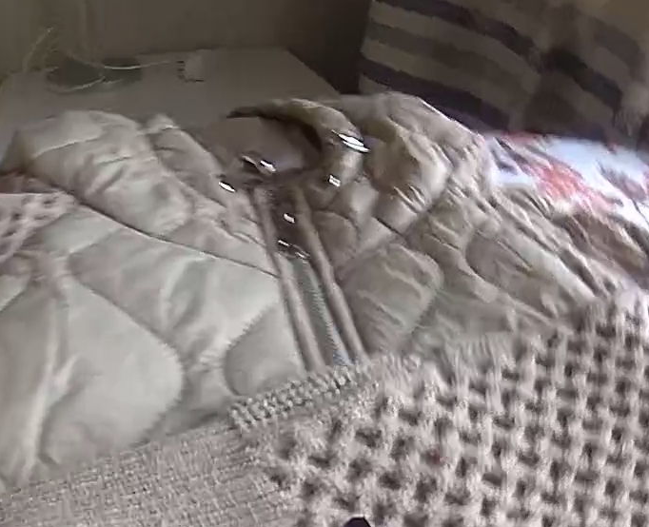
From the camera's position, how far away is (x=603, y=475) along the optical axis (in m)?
0.172

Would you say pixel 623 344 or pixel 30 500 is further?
pixel 623 344

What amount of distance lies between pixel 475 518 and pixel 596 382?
78 mm

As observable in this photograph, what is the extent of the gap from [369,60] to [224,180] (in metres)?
0.670

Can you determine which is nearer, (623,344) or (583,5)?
(623,344)

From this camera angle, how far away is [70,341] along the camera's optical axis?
17.1 centimetres

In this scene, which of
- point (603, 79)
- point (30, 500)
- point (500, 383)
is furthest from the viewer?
point (603, 79)

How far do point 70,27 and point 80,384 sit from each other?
2.942ft

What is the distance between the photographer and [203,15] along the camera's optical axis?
96.7cm

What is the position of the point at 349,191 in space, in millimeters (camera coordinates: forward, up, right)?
(277, 34, 13)

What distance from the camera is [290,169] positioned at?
290 mm

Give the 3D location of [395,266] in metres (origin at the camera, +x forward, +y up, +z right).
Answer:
(0.245, -0.001, 0.030)

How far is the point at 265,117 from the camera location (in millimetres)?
337

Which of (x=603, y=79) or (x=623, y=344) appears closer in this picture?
(x=623, y=344)

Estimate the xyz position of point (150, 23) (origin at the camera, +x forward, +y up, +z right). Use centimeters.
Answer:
(93.5, 42.7, -27.0)

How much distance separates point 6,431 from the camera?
5.68 inches

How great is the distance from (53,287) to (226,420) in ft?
0.251

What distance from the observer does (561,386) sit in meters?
0.192

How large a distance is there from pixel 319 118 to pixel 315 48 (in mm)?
838

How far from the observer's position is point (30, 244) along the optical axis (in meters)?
0.202

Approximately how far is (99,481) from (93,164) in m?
0.152

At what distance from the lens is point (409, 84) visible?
0.836 m

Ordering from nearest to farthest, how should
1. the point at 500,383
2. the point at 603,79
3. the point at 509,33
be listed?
the point at 500,383
the point at 603,79
the point at 509,33
